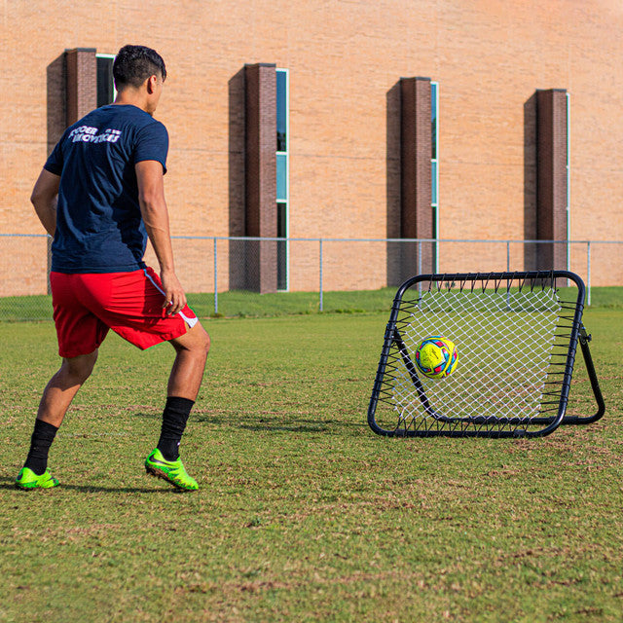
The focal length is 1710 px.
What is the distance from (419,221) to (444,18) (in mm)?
8821

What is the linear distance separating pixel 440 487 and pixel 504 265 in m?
64.1

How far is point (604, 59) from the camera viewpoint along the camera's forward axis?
7944 cm

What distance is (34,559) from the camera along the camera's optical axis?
7.11 metres

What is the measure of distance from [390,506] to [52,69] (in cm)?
5206

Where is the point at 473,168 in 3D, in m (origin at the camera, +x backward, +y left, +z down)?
(-73.37, -6.96, -6.12)

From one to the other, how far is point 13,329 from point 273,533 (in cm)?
3135

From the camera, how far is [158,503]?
351 inches

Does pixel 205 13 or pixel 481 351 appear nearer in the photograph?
pixel 481 351

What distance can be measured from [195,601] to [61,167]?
383 cm

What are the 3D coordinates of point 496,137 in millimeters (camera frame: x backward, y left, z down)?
(-74375, -8071, -7563)

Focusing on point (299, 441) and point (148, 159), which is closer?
point (148, 159)

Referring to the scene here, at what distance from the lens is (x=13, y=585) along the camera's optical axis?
21.3ft

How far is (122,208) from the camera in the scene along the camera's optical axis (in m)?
8.98

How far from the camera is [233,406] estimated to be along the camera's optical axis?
1575cm

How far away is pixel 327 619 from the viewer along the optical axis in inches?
228

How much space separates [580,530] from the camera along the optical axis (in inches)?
309

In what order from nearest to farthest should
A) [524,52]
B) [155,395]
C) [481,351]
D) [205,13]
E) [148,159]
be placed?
[148,159], [155,395], [481,351], [205,13], [524,52]

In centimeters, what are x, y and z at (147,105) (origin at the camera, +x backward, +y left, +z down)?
(-939, 90, -113)

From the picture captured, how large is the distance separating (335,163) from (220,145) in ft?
18.7

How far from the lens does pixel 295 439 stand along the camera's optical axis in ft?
40.9

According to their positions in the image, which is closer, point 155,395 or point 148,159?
point 148,159

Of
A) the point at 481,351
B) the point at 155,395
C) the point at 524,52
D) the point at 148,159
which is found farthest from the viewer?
the point at 524,52
